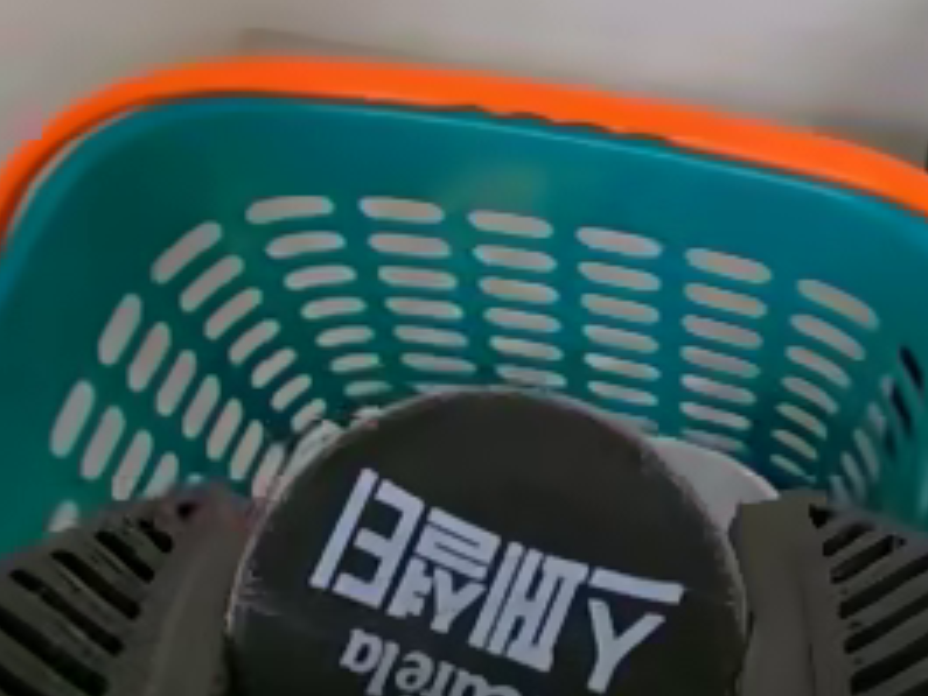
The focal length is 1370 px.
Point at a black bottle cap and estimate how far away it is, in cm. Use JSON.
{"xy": [488, 603], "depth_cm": 10.2}
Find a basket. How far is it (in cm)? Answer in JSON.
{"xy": [271, 246], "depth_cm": 43.4}
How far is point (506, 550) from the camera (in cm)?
10.3
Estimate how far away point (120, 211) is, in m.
0.38
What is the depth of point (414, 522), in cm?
10.4
